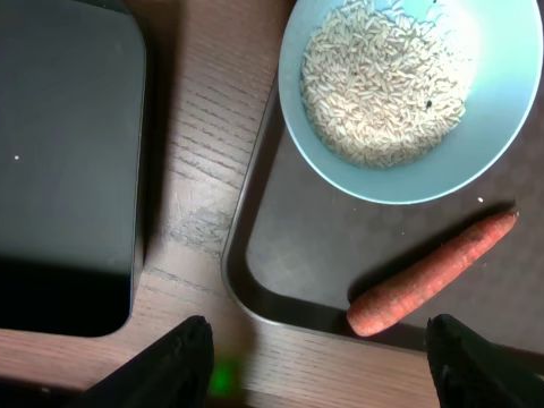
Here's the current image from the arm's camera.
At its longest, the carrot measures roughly 0.13 metres.
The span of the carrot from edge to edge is 0.02 metres.
